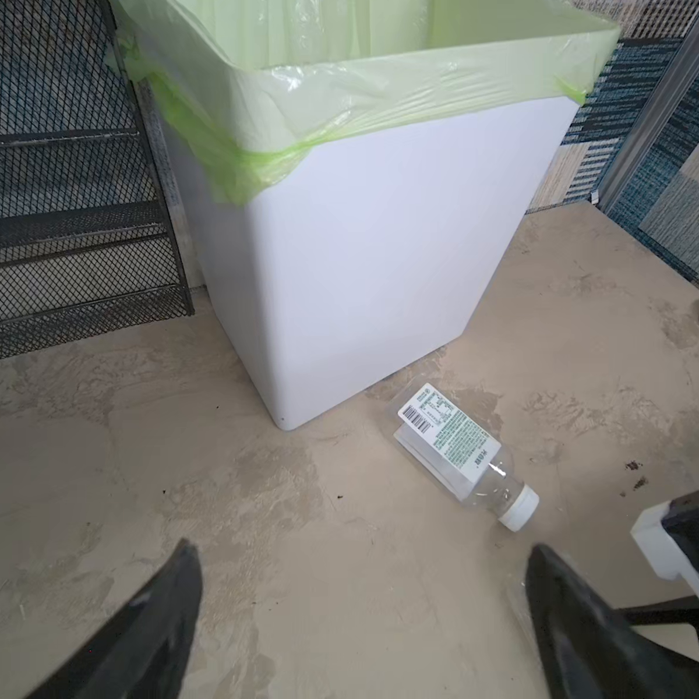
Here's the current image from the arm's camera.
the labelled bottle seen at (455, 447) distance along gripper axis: 22.6 cm
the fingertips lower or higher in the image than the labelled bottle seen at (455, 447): lower
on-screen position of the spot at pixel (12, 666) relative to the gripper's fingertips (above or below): below
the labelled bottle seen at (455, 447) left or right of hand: right
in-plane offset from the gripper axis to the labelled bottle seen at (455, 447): right 9.2 cm; down 16.6 cm
